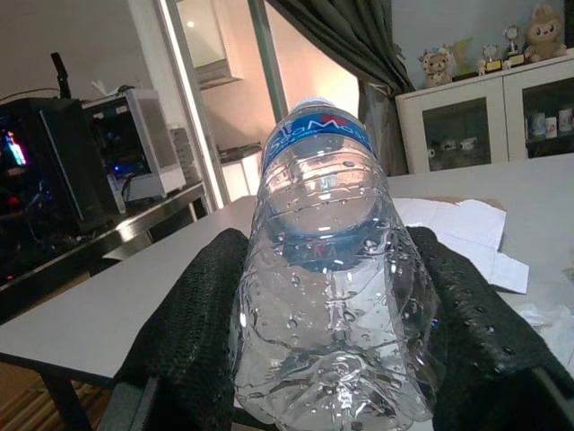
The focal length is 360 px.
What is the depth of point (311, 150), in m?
0.107
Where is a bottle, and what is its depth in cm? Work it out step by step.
Location: (335, 318)
Edge pixels: (245, 265), (422, 265)
Size in pixels = 422 − 245 = 177 px
True size ≈ 3.9 cm
Depth = focal length × true size / size in pixels = 360 × 3.9 / 177 = 7.9 cm
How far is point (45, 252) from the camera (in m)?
0.884
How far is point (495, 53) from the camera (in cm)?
132.2
